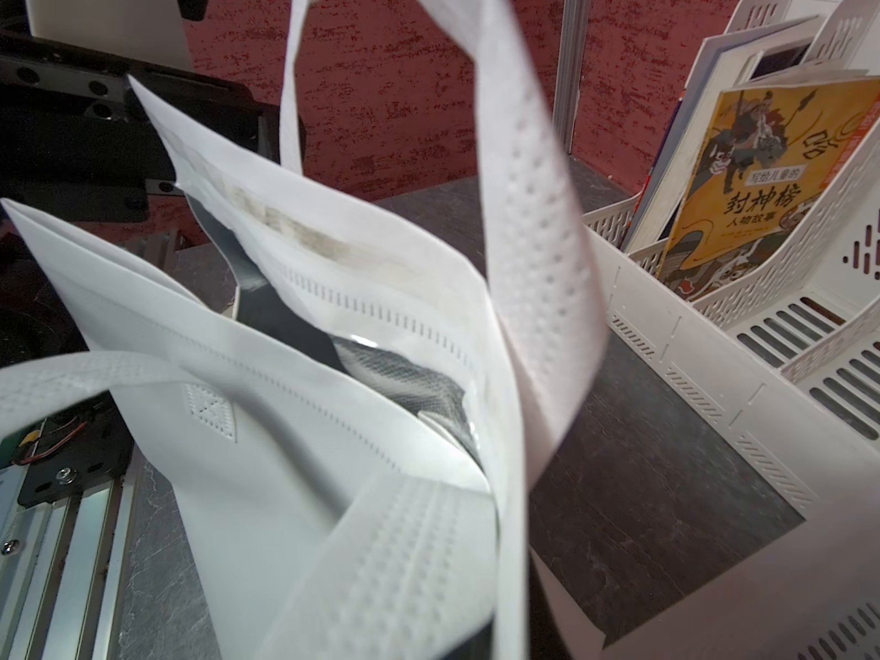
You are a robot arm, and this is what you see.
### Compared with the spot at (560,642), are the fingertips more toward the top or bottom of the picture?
The fingertips are nearer the top of the picture than the spot at (560,642).

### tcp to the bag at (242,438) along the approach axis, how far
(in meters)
Something like 0.038 meters.

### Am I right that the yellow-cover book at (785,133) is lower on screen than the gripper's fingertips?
No.

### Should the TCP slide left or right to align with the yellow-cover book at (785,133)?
Right for the yellow-cover book at (785,133).

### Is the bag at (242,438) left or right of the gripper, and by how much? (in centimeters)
Close to 8.9 centimeters left.

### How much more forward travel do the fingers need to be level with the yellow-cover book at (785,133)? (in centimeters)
Around 26.8 centimeters to go.

